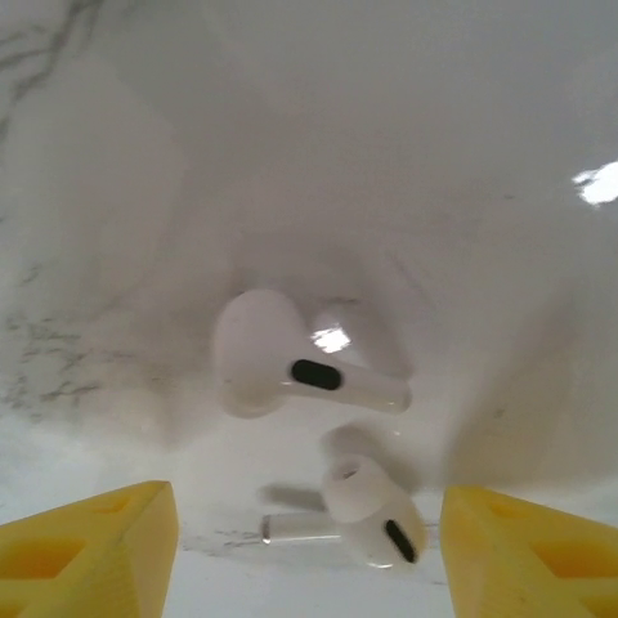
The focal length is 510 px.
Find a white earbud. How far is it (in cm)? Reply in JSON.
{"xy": [374, 515], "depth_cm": 9.1}
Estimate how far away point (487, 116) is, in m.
0.062
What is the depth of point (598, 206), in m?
0.066
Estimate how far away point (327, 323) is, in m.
0.082
